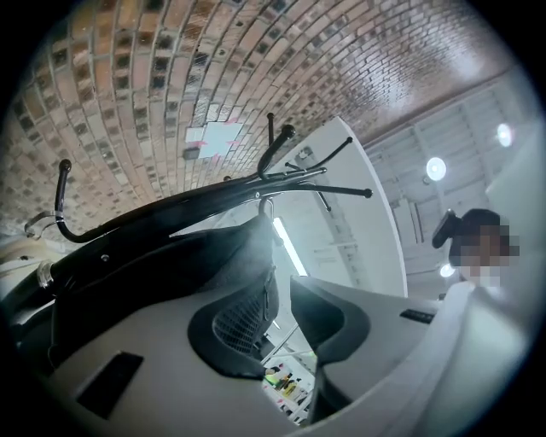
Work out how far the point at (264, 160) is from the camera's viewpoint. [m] About 0.196 metres.
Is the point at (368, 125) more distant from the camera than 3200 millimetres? No.
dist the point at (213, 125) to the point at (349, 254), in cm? About 196.2 centimetres.
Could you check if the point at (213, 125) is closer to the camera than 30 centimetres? No.
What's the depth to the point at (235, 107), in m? About 0.468 metres.
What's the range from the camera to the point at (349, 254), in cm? About 159.4 centimetres.
